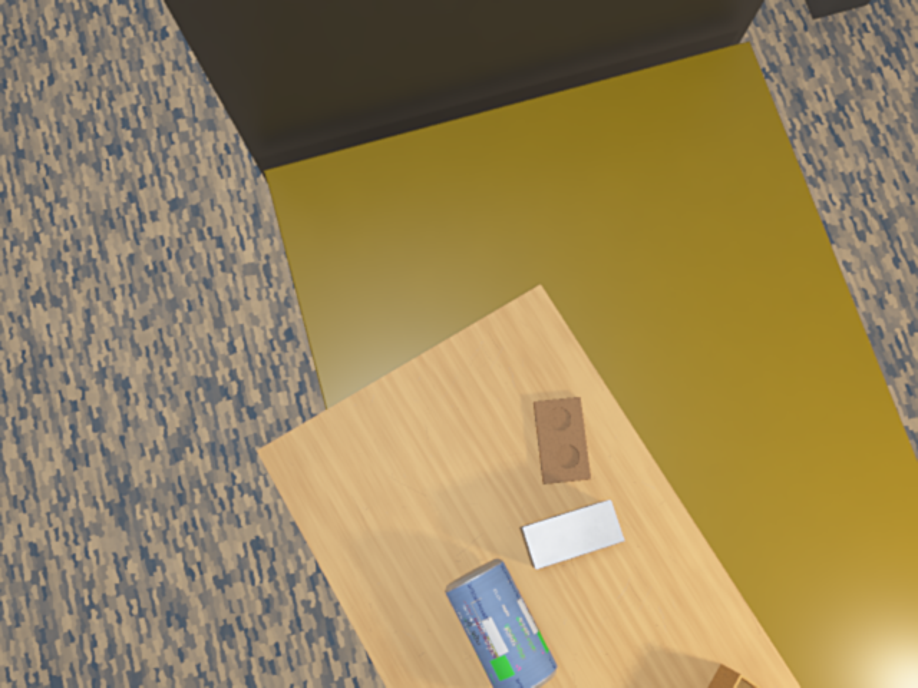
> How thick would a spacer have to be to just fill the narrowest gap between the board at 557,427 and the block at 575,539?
2.5 centimeters
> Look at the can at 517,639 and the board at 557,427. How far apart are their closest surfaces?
9.1 centimeters
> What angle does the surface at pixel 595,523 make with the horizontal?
0°
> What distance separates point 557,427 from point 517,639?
22.3 centimeters
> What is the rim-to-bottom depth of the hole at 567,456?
0.5 centimeters
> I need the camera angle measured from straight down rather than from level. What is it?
12°
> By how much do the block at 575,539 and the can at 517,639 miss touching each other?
2.4 centimeters
